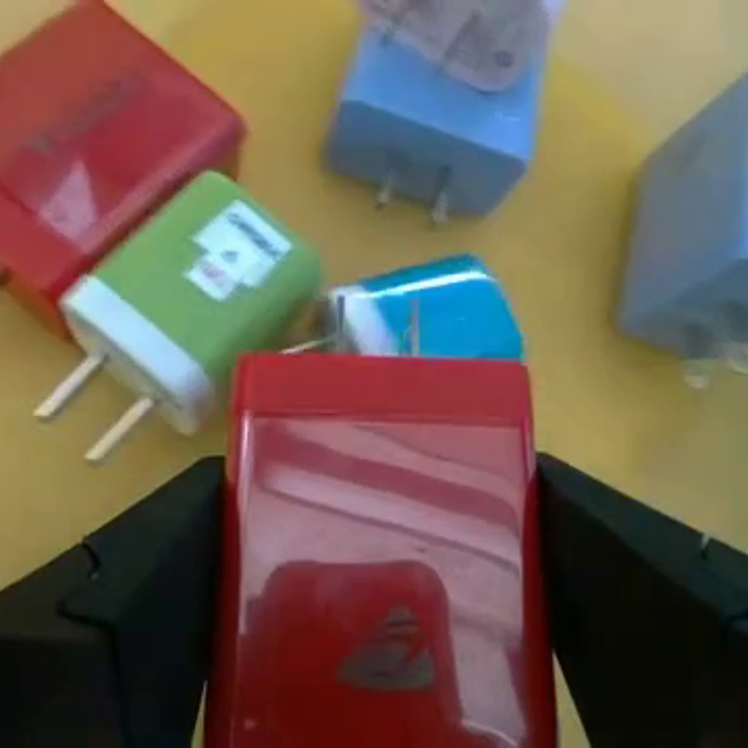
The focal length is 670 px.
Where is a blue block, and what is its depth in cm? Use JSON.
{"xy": [429, 127], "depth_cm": 14.0}
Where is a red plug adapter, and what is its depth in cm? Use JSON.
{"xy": [67, 138], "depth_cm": 12.7}
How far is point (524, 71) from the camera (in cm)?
13.8
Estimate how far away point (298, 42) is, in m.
0.179
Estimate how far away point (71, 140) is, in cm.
12.8
